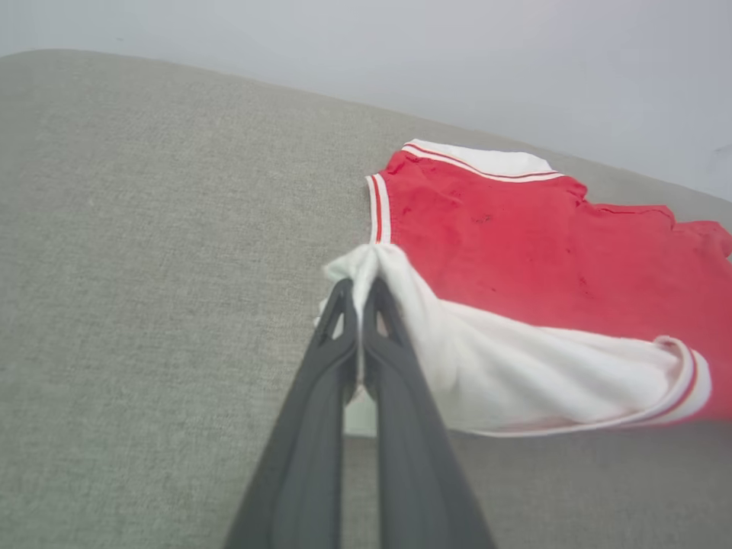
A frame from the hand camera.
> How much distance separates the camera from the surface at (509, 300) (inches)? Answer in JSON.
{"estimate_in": 10.3}
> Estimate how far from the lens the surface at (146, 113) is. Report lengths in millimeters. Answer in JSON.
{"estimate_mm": 324}
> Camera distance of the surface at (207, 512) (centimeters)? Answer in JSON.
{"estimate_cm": 16.0}
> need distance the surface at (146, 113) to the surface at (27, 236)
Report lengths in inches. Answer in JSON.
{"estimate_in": 6.3}
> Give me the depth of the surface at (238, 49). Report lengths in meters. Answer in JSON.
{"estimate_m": 0.578}
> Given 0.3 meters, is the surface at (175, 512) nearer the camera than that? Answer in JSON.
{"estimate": true}
